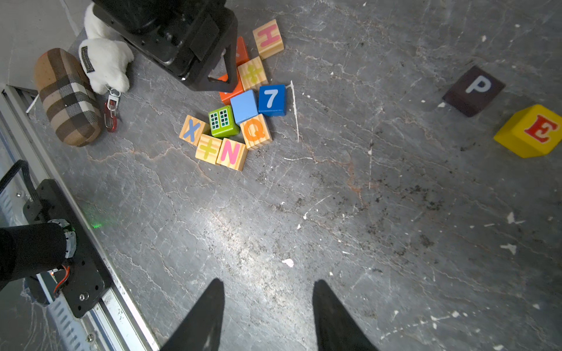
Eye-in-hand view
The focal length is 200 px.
Would you mind estimating how wide the green block seen at <225, 128> is? Tell me briefly.
Answer:
Approximately 0.030 m.
What's the z-distance of the plaid case seen at <67, 95> from the camera? Tell me briefly.
Answer:
Around 0.278 m.
Could you tell me the width of the blue cube seen at <272, 107>? Tell me briefly.
Answer:
Around 0.031 m across.
Need the plaid case seen at <67, 95>'s length. Tell me briefly.
Answer:
Best guess, 0.153 m.
Depth of the green block seen at <225, 128> from the viewer? Answer in a sentence.
Answer:
It's roughly 0.228 m from the lens.
